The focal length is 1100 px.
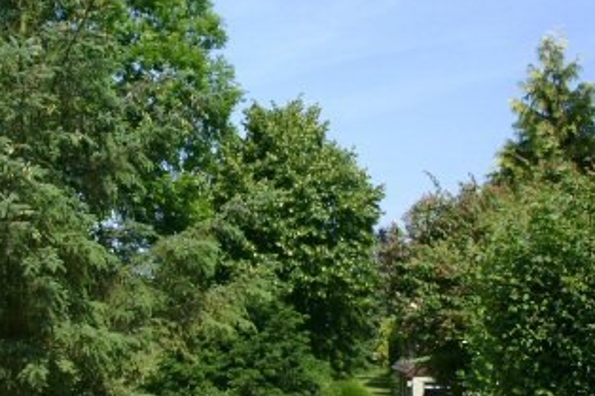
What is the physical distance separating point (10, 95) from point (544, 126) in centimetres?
1112

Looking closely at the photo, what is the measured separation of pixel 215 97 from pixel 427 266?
4.03 metres

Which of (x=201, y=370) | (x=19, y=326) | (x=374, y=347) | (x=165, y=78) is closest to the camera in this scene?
(x=19, y=326)

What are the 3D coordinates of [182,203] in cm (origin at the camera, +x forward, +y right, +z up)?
(2338, -245, -12)

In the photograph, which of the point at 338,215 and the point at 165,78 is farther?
the point at 338,215

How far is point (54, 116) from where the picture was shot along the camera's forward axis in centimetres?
1382

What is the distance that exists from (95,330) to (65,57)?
11.4 ft

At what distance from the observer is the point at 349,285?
26.3 m

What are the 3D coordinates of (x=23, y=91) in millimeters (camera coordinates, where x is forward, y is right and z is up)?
(13027, -3296, 1287)

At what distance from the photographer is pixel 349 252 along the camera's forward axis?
1031 inches

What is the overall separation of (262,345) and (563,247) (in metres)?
14.4

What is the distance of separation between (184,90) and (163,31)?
6.89m

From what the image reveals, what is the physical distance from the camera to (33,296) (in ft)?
40.1

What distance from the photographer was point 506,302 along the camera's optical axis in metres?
9.78

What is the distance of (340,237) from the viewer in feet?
86.3

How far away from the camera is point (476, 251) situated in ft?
43.7

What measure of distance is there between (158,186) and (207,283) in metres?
6.25

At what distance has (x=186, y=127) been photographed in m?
14.8

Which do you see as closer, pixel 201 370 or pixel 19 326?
pixel 19 326

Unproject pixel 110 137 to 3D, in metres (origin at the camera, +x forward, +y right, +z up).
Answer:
(14.24, -2.44, 0.80)

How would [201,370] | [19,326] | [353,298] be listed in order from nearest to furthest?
[19,326] → [201,370] → [353,298]

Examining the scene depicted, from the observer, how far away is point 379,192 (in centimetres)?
2751

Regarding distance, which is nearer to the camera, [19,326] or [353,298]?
[19,326]
